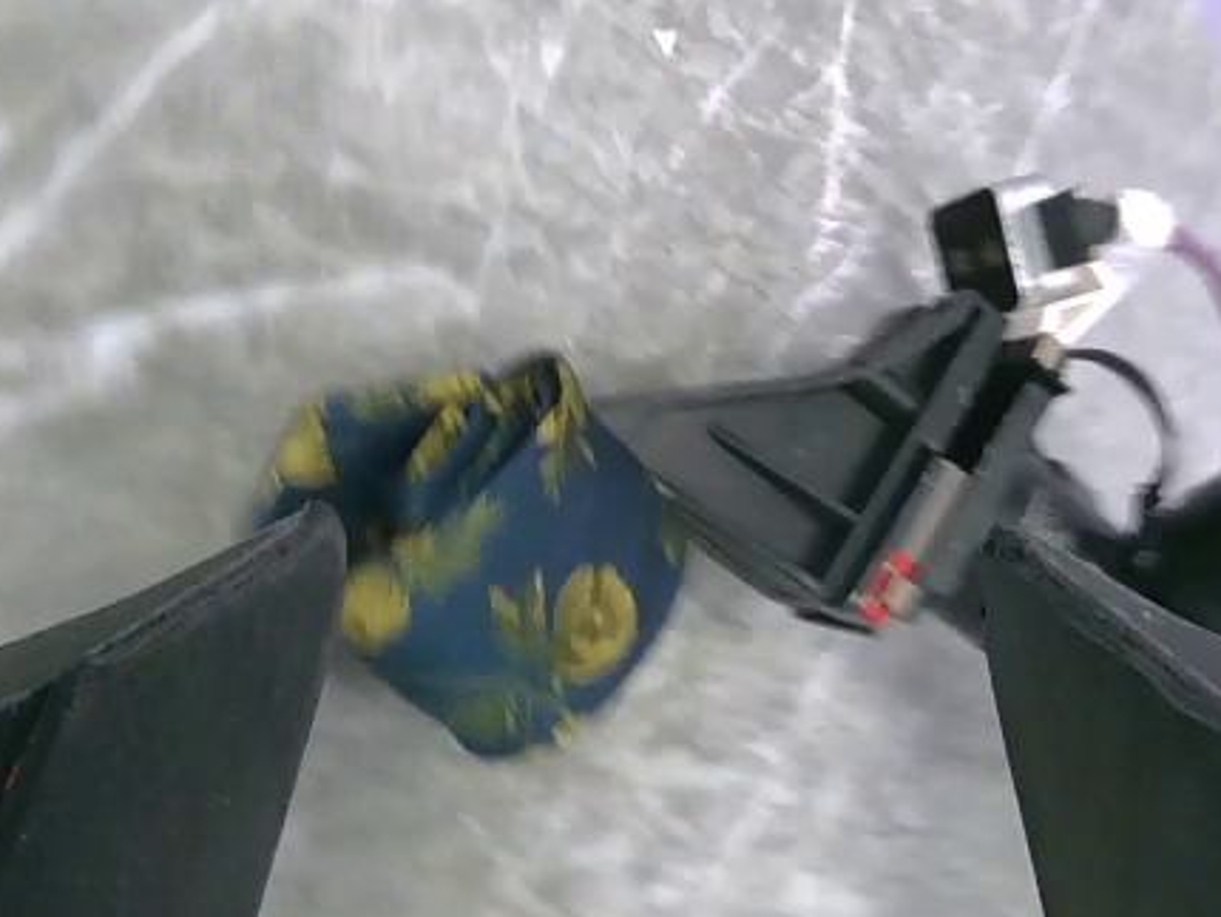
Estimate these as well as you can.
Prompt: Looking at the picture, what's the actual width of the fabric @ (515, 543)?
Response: 7.2 centimetres

